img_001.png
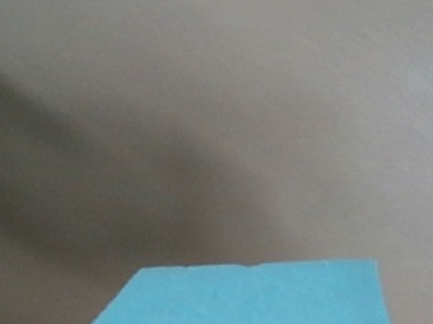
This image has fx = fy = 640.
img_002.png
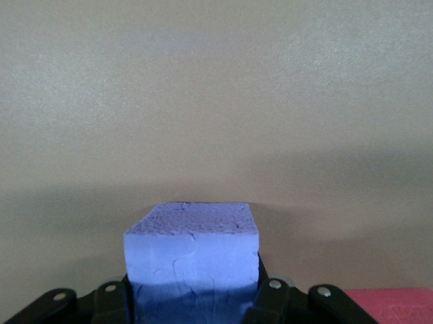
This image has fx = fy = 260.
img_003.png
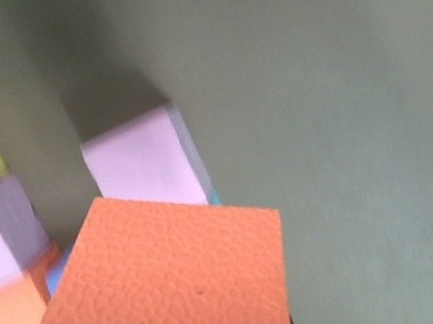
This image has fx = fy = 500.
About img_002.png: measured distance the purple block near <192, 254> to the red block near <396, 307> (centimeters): 13.6
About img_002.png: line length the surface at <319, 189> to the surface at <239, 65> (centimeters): 9.6
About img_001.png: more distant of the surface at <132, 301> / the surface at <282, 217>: surface at <282, 217>
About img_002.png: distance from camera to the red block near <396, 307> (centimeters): 15.8
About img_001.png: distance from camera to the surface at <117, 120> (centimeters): 30.1
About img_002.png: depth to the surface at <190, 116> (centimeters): 17.0
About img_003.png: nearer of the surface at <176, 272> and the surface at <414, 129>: surface at <176, 272>
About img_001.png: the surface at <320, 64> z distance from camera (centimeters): 28.3
